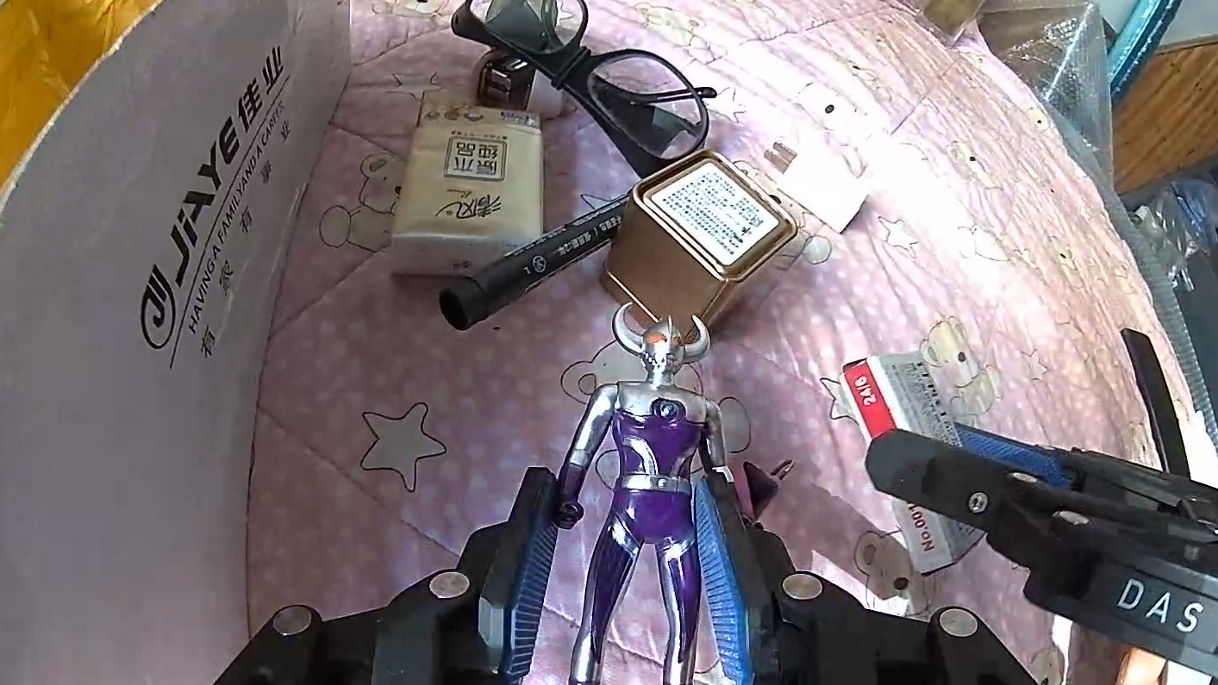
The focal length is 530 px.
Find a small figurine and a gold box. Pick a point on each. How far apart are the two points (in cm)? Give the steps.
Small figurine: at (660, 423), depth ~ 12.5 cm
Gold box: at (699, 228), depth ~ 17.8 cm
Offset across the image ~ 6.1 cm
Depth offset = 17.8 - 12.5 = 5.3 cm
Straight-line distance = sqrt(offset across the image**2 + depth offset**2) = sqrt(6.1**2 + 5.3**2) = 8.1 cm
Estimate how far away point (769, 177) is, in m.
0.276
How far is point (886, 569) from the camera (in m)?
0.188
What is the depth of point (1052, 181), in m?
0.448
